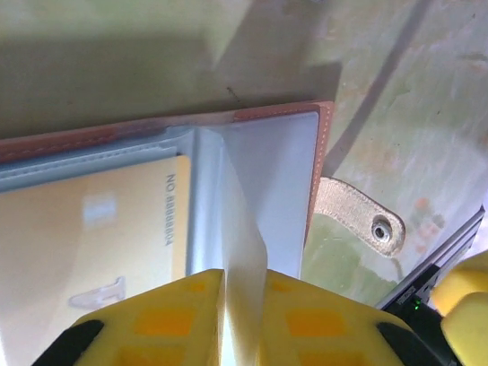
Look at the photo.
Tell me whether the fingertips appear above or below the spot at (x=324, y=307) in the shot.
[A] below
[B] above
[B] above
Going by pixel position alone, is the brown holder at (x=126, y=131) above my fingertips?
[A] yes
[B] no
[A] yes
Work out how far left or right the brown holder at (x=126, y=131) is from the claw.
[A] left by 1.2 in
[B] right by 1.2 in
[A] left by 1.2 in
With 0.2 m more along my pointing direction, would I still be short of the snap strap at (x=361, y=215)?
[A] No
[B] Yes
[A] No
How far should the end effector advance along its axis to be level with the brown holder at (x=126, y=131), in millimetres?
19 mm
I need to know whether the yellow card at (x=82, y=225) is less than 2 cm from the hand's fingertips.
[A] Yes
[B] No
[B] No
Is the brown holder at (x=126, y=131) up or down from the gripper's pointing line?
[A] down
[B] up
[B] up
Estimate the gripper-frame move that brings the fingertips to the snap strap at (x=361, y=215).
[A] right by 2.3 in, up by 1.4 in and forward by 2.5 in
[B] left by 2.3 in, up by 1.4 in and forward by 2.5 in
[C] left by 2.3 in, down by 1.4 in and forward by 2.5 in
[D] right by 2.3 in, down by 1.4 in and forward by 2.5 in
[D] right by 2.3 in, down by 1.4 in and forward by 2.5 in
